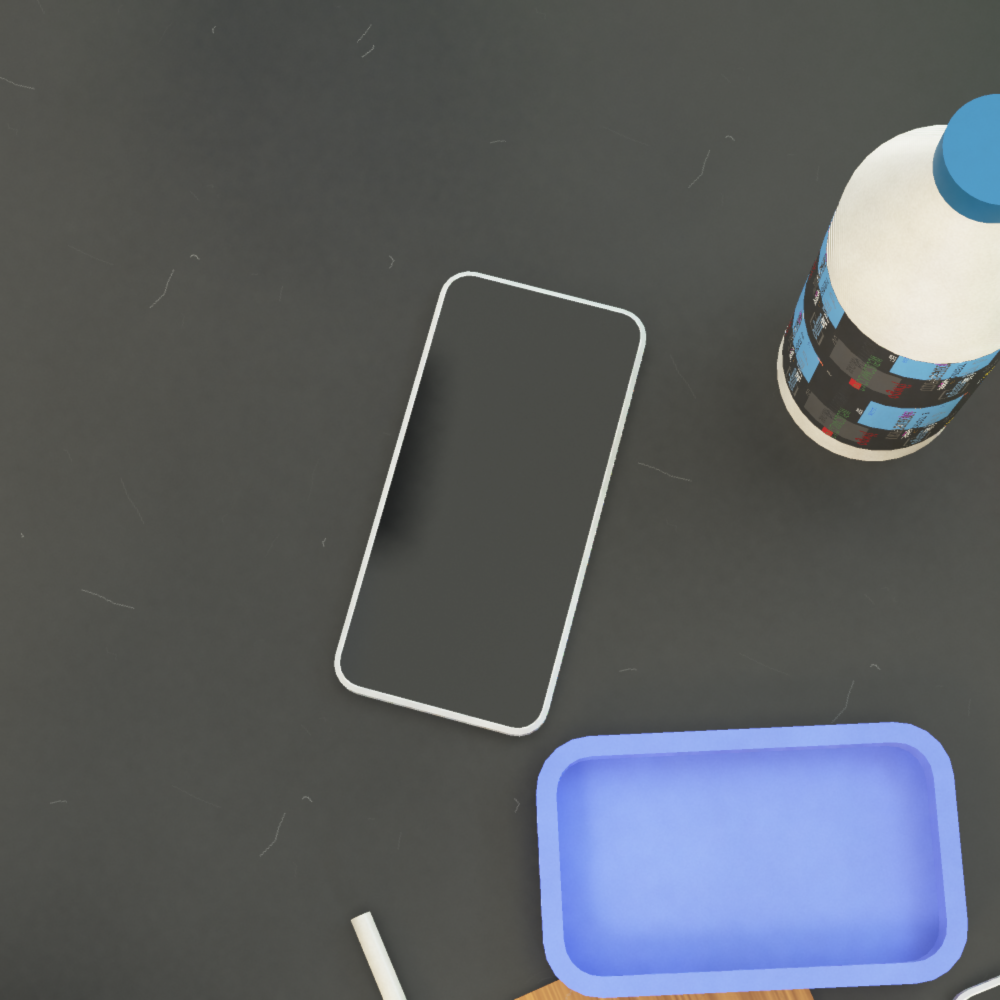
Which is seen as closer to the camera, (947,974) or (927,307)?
(927,307)

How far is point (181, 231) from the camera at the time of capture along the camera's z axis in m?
0.71

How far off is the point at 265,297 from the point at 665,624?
0.18 meters

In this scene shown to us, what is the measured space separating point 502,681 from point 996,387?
0.20m

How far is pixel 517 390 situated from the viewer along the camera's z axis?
682 mm

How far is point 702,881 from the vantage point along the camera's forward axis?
64.8cm

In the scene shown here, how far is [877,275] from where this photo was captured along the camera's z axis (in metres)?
0.55

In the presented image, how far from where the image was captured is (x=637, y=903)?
2.122 ft

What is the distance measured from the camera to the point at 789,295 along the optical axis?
69.7cm

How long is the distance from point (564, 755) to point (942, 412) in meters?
0.16

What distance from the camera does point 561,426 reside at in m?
0.68

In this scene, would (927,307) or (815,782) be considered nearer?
(927,307)

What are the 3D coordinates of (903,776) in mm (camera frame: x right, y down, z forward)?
(134, 92, 655)

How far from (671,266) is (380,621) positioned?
0.536 ft

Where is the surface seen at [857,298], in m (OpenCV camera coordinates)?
(0.101, -0.057, 0.556)

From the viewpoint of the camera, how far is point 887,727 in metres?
0.65
